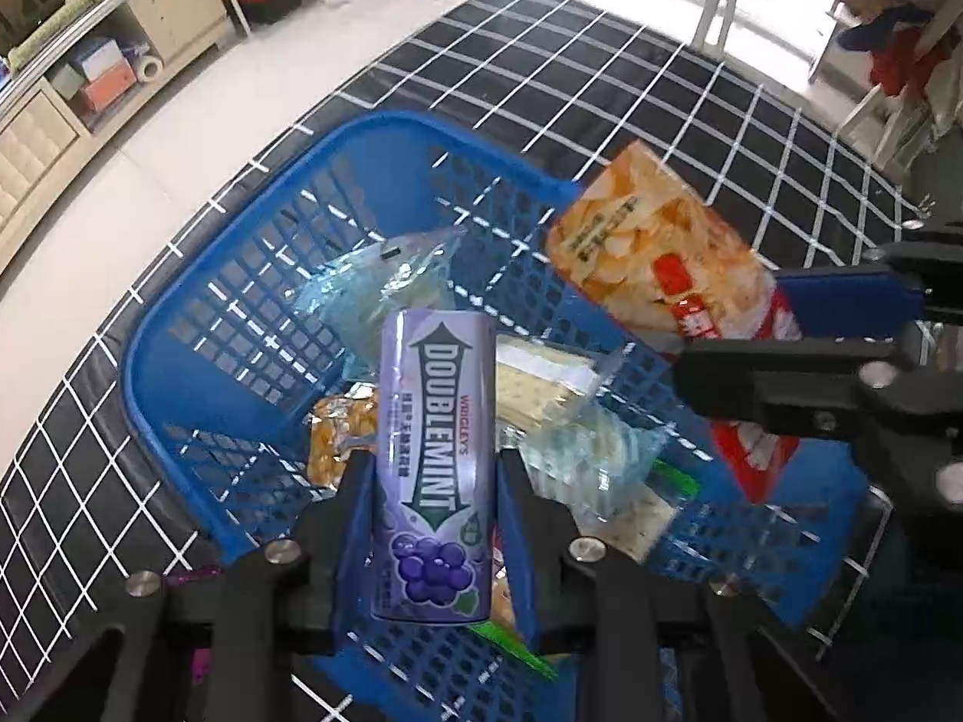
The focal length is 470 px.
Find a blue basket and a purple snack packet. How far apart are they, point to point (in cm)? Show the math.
Blue basket: pixel (221, 372), depth ≈ 20.7 cm
Purple snack packet: pixel (438, 359), depth ≈ 11.8 cm
Gap in the image plane ≈ 10.1 cm
Depth gap = 20.7 - 11.8 = 8.9 cm
Distance = √(gap in the image plane² + depth gap²) = √(10.1² + 8.9²) = 13.5 cm
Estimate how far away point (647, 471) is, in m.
0.21
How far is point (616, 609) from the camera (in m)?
0.06
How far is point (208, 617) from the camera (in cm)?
6.2
